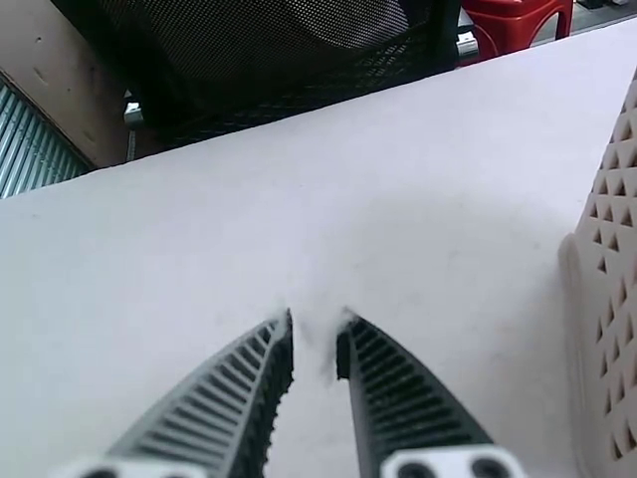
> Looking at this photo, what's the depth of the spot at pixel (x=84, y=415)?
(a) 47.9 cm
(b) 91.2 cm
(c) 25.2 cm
c
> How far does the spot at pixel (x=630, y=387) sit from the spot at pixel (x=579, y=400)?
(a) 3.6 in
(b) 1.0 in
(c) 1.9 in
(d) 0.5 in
c
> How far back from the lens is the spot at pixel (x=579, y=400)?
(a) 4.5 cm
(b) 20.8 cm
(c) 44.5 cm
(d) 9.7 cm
b
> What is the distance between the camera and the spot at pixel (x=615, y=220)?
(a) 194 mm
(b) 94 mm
a
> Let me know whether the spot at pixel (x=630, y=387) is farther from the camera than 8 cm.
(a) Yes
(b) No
a
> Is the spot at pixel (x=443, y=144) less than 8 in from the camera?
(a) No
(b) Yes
a
